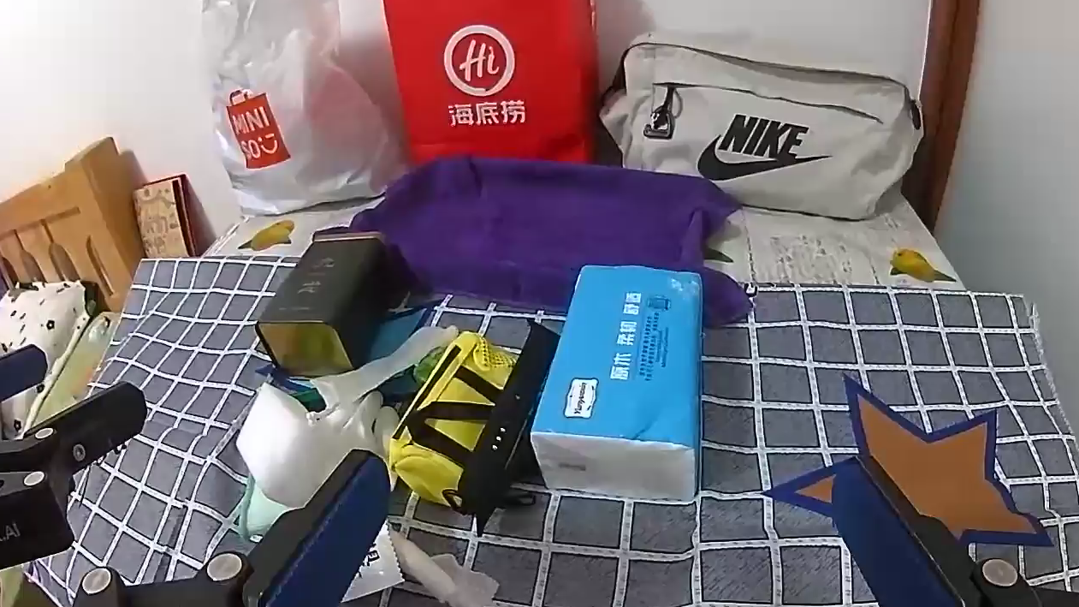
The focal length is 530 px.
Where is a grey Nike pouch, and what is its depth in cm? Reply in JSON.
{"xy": [786, 130], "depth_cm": 51.9}
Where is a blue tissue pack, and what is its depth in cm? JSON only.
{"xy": [615, 427], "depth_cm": 26.9}
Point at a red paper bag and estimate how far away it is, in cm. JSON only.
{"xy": [492, 41], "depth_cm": 51.8}
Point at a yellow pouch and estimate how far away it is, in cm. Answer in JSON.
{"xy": [435, 439], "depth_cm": 29.0}
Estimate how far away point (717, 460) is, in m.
0.312
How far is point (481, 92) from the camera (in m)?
0.559
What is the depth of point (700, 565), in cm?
24.4
